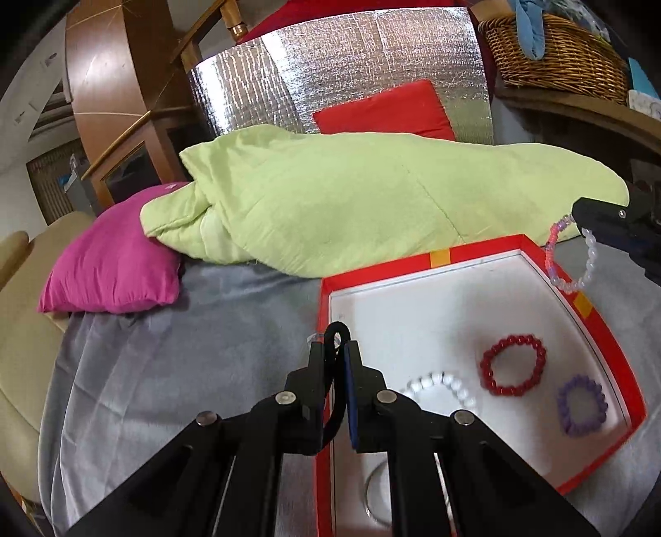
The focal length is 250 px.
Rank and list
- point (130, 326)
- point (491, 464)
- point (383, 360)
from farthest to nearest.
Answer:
point (130, 326), point (383, 360), point (491, 464)

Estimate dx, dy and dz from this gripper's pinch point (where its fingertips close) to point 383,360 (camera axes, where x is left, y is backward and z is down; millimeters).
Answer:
(-47, -85, 34)

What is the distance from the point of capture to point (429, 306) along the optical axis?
24.5 cm

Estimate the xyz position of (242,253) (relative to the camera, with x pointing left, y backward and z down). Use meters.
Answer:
(0.123, -0.339, -0.043)

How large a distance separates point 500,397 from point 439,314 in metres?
0.104

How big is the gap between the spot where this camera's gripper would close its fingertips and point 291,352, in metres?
0.139

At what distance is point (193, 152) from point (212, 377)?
339 millimetres

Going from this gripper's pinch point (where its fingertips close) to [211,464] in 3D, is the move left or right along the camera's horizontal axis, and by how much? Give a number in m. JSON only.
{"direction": "left", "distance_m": 0.032}

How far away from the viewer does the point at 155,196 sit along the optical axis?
0.427 m

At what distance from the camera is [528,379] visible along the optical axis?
145mm

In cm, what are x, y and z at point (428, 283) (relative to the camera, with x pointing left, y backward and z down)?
(-10.9, -26.8, -0.1)

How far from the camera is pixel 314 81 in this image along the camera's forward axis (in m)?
0.624

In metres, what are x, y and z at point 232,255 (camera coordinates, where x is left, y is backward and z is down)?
(0.141, -0.347, -0.040)

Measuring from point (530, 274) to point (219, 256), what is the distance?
0.414 metres

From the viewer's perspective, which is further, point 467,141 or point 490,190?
point 467,141

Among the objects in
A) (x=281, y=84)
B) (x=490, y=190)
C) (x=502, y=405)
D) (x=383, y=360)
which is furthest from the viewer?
(x=281, y=84)

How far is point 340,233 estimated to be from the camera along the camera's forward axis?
301 mm

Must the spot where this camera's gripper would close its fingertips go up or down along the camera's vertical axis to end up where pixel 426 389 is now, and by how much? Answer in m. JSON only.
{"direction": "down", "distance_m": 0.050}

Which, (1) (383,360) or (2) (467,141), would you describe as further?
(2) (467,141)

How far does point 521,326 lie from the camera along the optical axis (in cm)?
18.8

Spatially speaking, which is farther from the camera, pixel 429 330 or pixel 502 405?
pixel 429 330

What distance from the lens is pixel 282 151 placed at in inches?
12.34

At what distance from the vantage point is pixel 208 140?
0.745 meters

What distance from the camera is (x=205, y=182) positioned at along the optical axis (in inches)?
12.29

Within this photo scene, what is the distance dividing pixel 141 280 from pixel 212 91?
0.736 metres

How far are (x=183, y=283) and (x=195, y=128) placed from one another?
666 mm

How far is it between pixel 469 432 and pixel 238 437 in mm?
71
